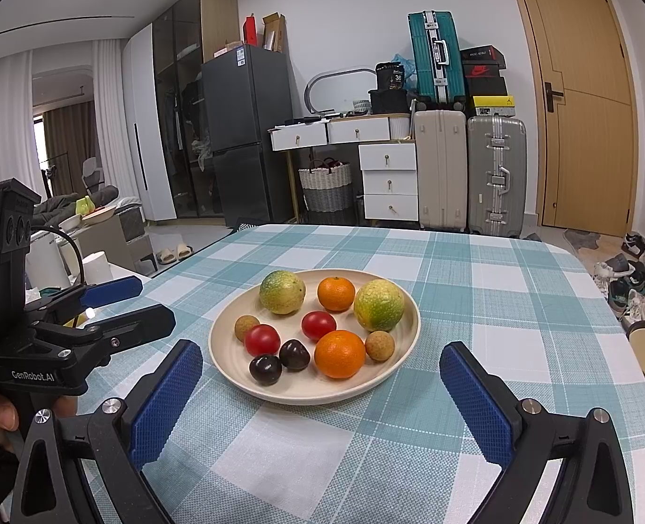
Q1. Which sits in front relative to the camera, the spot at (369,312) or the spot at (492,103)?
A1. The spot at (369,312).

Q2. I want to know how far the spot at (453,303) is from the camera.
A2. 30.2 cm.

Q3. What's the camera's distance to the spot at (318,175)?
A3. 192.6 cm.

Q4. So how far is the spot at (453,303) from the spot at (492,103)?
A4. 160.2 cm.

